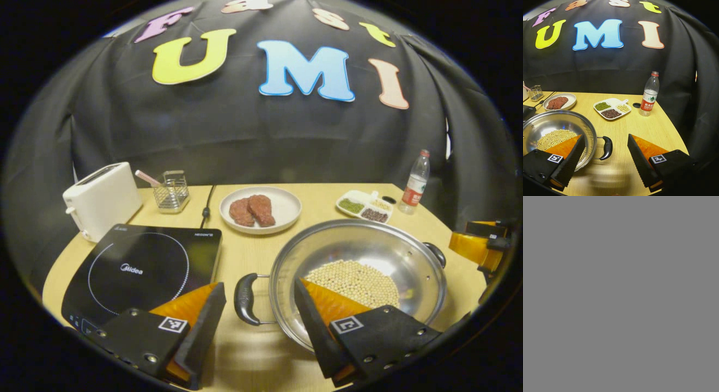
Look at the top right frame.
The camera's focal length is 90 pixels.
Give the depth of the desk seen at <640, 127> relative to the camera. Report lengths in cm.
33.5 centimetres

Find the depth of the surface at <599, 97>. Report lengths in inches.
22.5 inches

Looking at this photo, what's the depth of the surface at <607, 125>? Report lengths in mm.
342 millimetres

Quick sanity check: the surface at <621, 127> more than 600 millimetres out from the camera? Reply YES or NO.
NO

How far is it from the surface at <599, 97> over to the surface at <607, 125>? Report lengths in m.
0.274 metres

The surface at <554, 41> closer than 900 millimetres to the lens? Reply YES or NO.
YES

